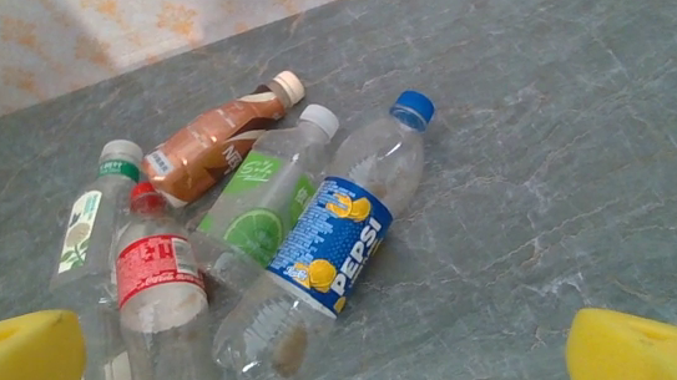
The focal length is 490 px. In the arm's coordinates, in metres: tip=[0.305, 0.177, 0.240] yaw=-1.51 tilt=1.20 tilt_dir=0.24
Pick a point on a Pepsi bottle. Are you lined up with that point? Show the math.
Pepsi bottle: at (331, 243)
Going straight down, the gripper lands: below the image
Error right in the image ≈ -0.070 m
Error up in the image ≈ 0.121 m
Image right, in the arm's axes = (cos(yaw), sin(yaw)) = (cos(-1.51), sin(-1.51)) = (0.061, -0.998)
Image up, in the arm's axes = (-sin(yaw), cos(yaw)) = (0.998, 0.061)
Move = error right × image right + error up × image up = -0.070 × (0.061, -0.998) + 0.121 × (0.998, 0.061) = (0.116, 0.077) m
New position = tip + move = (0.305, 0.177) + (0.116, 0.077) = (0.421, 0.254) m
Distance to move = √(0.116² + 0.077²) = 0.139 m
Lined up (within 0.02 m)? 0.139 ≥ 0.02, so no
